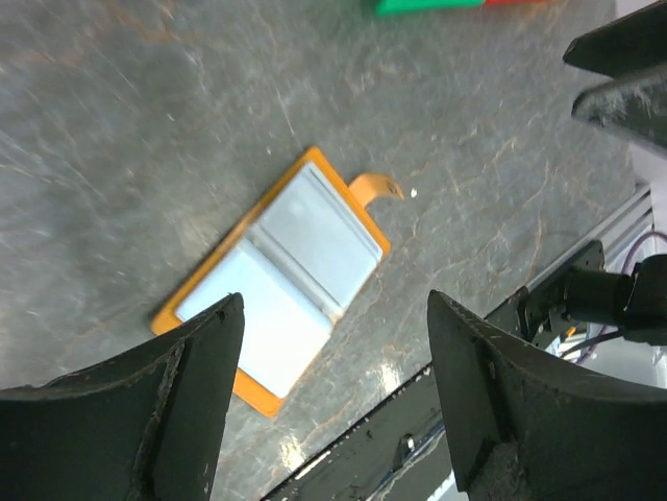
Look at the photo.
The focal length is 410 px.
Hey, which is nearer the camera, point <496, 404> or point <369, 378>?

point <496, 404>

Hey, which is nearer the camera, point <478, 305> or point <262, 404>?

point <262, 404>

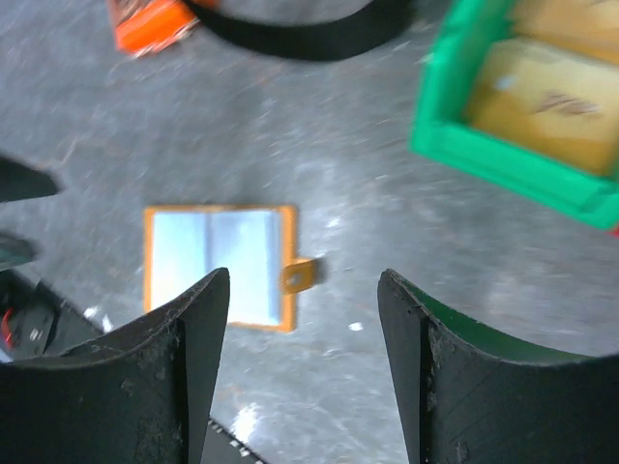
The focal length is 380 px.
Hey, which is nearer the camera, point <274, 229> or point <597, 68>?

point <597, 68>

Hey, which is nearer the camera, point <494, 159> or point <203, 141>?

point <494, 159>

